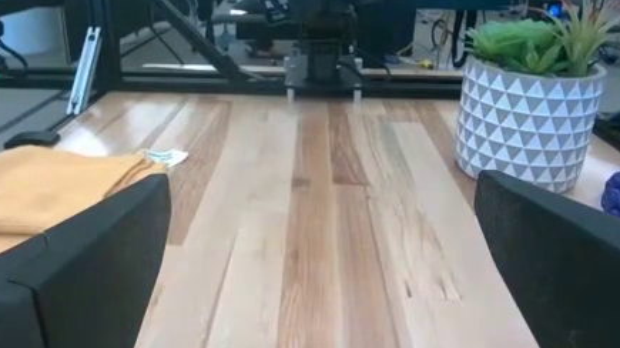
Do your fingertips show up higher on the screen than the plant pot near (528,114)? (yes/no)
no
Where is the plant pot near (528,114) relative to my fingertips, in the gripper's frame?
right 0.224 m, then down 0.103 m, then forward 0.315 m
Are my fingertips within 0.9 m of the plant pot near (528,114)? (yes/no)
yes
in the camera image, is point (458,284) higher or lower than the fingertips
lower
